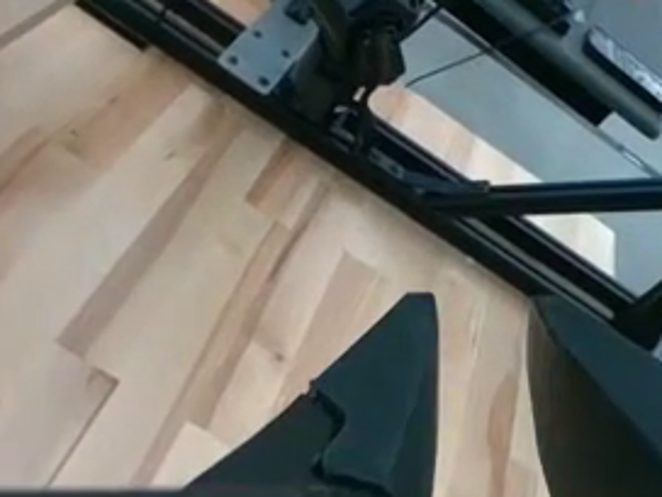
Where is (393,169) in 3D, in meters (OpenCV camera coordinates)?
(0.056, -0.070, 0.686)

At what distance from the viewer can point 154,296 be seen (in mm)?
519

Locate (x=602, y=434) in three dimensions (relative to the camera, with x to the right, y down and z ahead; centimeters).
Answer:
(2.6, 1.8, 7.4)

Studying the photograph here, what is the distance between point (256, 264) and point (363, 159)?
6.15 inches

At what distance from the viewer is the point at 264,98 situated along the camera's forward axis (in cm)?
66.4

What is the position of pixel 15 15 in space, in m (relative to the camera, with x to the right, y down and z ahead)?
(-0.152, -0.114, 0.392)

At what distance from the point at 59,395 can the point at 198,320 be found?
0.10 meters

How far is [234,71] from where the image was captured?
659 mm

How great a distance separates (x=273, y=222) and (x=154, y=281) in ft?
0.38

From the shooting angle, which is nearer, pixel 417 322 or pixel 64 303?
pixel 417 322

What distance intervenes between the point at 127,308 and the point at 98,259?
0.125 ft

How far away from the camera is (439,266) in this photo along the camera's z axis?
67.5 centimetres

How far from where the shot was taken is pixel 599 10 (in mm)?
1021

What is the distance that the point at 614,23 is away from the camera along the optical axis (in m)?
1.02

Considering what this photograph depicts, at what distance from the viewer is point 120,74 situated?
2.045ft

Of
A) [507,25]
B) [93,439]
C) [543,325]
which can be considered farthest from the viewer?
[507,25]

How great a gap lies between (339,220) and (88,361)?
0.24m

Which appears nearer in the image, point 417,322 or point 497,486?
point 417,322

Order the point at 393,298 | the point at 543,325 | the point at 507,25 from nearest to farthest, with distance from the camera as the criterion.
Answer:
the point at 543,325 → the point at 393,298 → the point at 507,25

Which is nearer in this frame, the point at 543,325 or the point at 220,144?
the point at 543,325

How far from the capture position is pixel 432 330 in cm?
9.5

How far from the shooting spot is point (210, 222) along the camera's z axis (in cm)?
57.8

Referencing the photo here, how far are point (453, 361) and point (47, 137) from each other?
1.103ft
